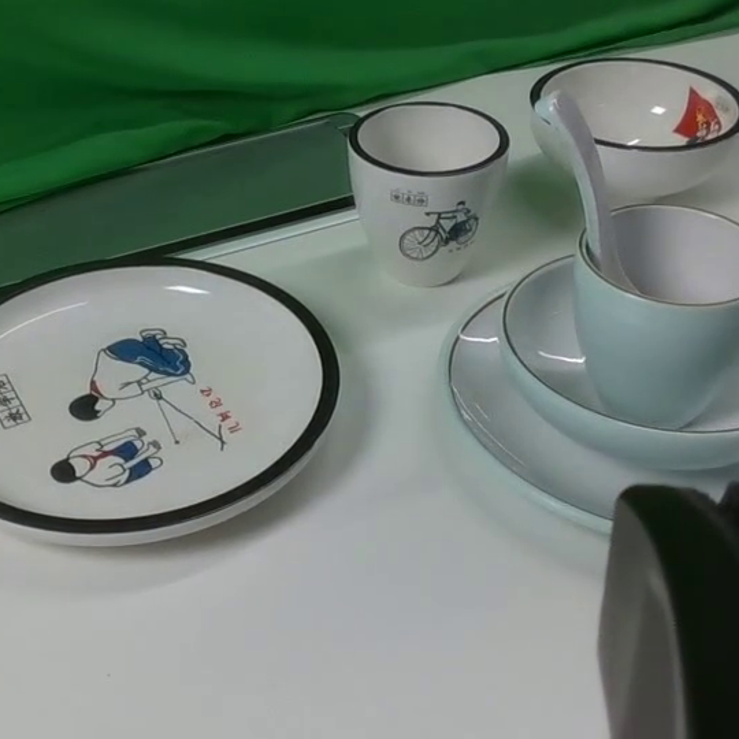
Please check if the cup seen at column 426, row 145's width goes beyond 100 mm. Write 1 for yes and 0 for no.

0

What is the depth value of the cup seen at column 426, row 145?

about 624 mm

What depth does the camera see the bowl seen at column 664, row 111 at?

about 700 mm

